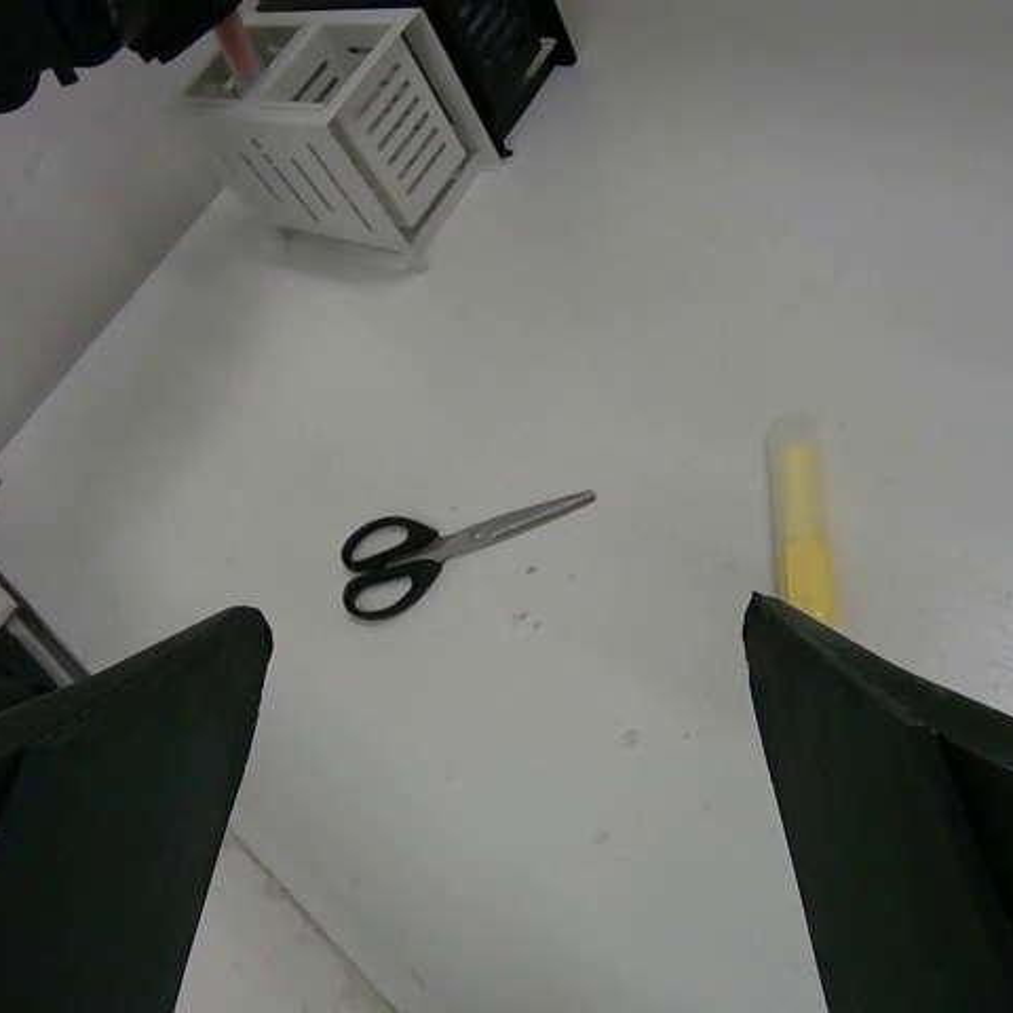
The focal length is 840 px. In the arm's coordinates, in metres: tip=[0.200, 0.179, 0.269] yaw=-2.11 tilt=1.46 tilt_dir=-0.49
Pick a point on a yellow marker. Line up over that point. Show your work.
Yellow marker: at (794, 442)
Going straight down, the gripper lands at: (757, 859)
Error right in the image ≈ 0.049 m
Error up in the image ≈ 0.191 m
Image right, in the arm's axes = (cos(yaw), sin(yaw)) = (cos(-2.11), sin(-2.11)) = (-0.513, -0.858)
Image up, in the arm's axes = (-sin(yaw), cos(yaw)) = (0.858, -0.513)
Move = error right · image right + error up · image up = 0.049 · (-0.513, -0.858) + 0.191 · (0.858, -0.513) = (0.139, -0.140) m
New position = tip + move = (0.200, 0.179) + (0.139, -0.140) = (0.339, 0.039) m
Distance to move = √(0.139² + (-0.140)²) = 0.197 m
Lined up already (within 0.02 m)? 0.197 ≥ 0.02, so no
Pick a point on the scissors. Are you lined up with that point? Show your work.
Scissors: at (418, 558)
Going straight down, the gripper lands at: (757, 859)
Error right in the image ≈ -0.166 m
Error up in the image ≈ 0.173 m
Image right, in the arm's axes = (cos(yaw), sin(yaw)) = (cos(-2.11), sin(-2.11)) = (-0.513, -0.858)
Image up, in the arm's axes = (-sin(yaw), cos(yaw)) = (0.858, -0.513)
Move = error right · image right + error up · image up = -0.166 · (-0.513, -0.858) + 0.173 · (0.858, -0.513) = (0.234, 0.054) m
New position = tip + move = (0.200, 0.179) + (0.234, 0.054) = (0.434, 0.233) m
Distance to move = √(0.234² + 0.054²) = 0.240 m
Lined up (within 0.02 m)? 0.240 ≥ 0.02, so no
